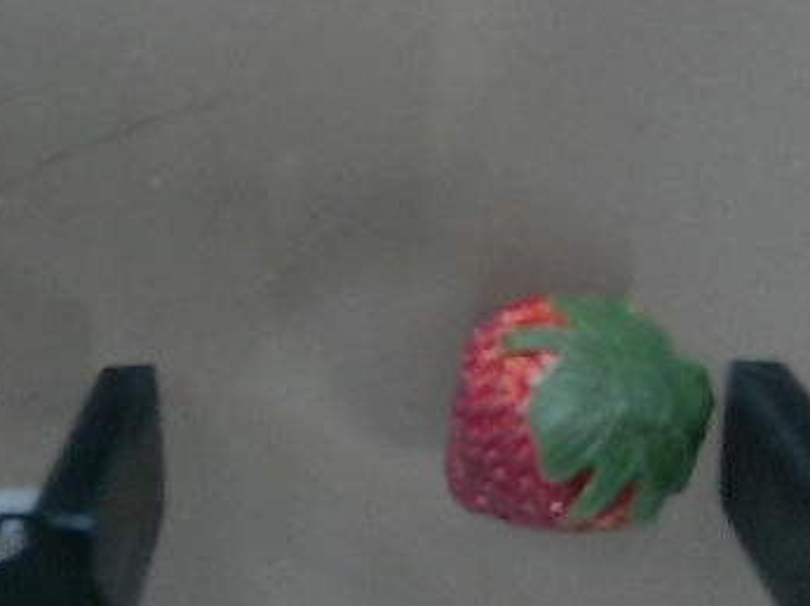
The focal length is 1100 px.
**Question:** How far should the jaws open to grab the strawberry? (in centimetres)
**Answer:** roughly 3.0 cm

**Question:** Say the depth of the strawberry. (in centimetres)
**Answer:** roughly 12.8 cm

